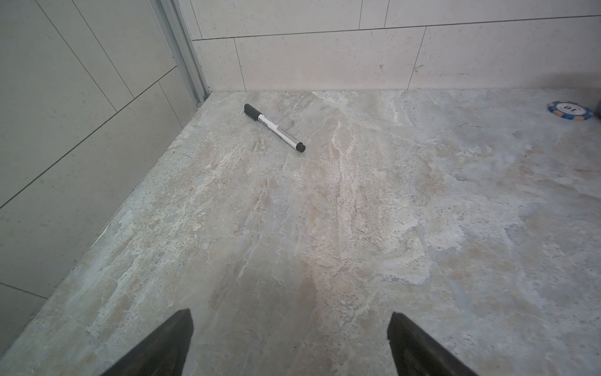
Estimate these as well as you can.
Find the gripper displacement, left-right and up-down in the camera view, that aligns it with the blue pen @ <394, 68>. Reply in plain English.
I can't spot any blue pen.
What side-to-side motion aligns the claw with the black marker pen @ <274, 127>? Reply in plain English.
Roughly 1.9 centimeters to the left for the black marker pen @ <274, 127>.
